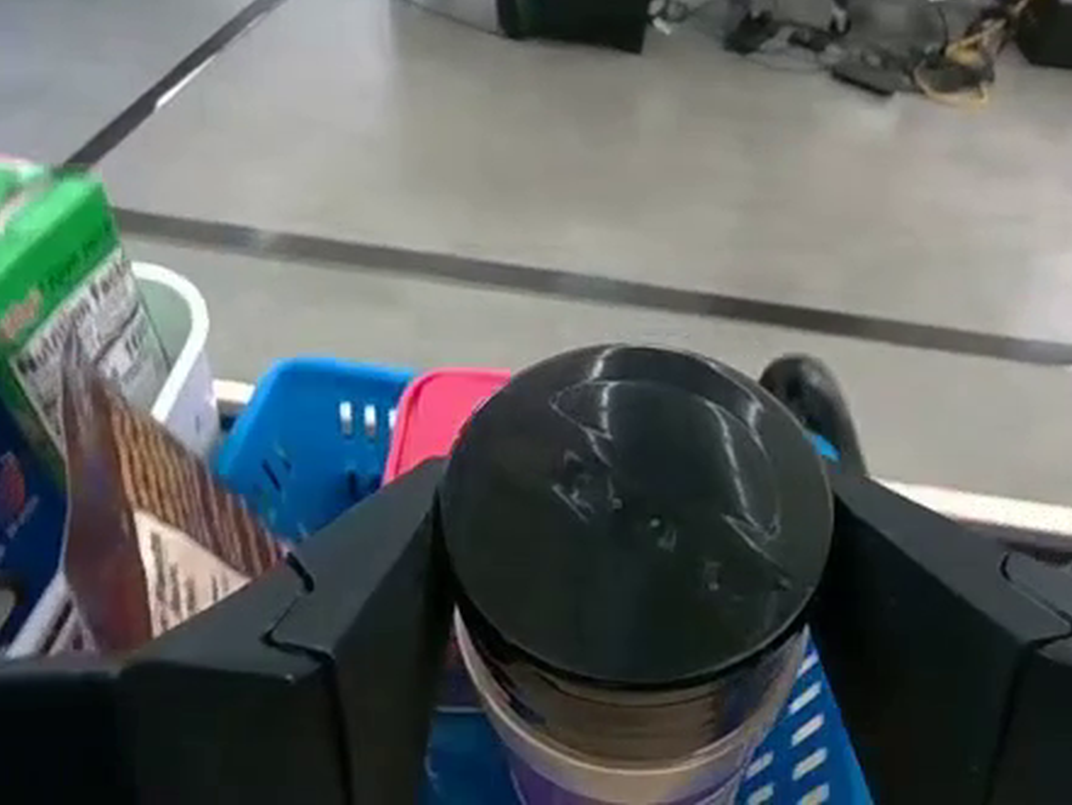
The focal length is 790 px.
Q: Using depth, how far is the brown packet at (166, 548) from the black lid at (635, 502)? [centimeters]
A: 6.7 centimetres
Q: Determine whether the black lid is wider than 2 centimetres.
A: Yes
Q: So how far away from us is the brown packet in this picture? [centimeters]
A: 10.8 centimetres
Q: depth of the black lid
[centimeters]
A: 8.7 centimetres
